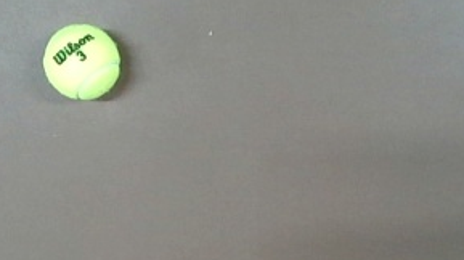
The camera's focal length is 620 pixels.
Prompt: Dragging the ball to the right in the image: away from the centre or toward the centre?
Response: toward the centre

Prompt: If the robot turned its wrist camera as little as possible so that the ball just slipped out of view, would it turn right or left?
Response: right

